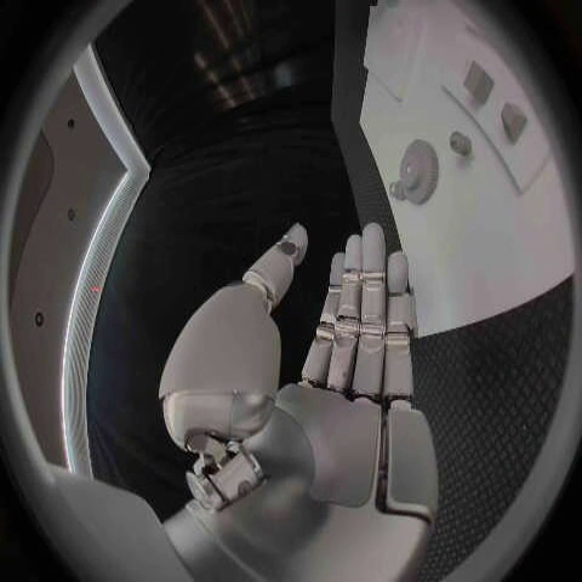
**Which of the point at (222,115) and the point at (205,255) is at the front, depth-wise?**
point at (205,255)

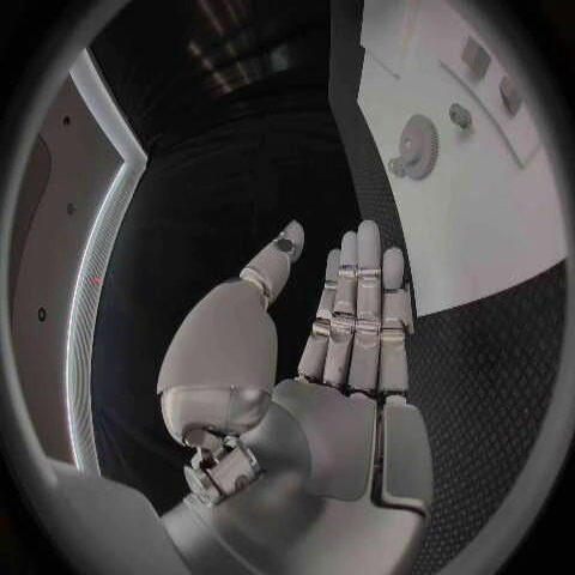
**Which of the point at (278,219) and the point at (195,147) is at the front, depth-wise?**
point at (278,219)

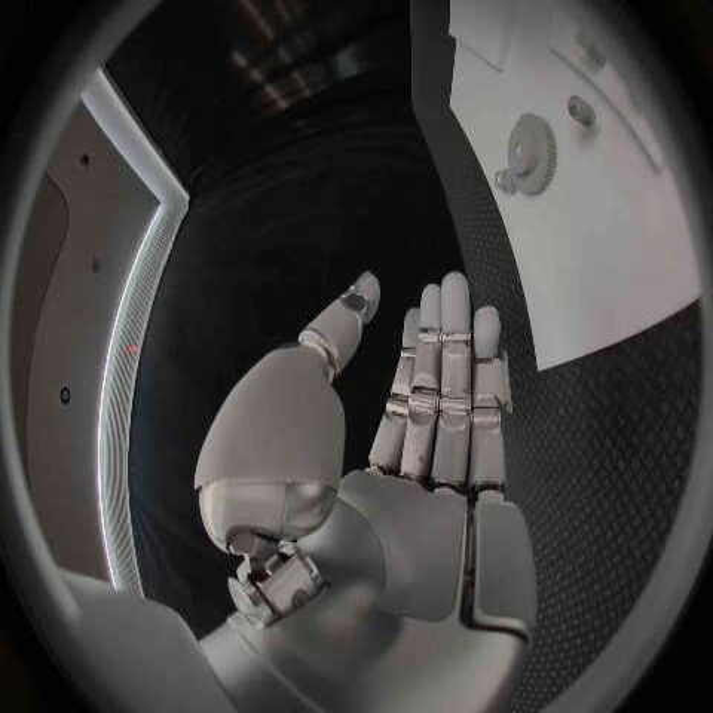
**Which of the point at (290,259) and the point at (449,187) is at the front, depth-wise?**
point at (449,187)

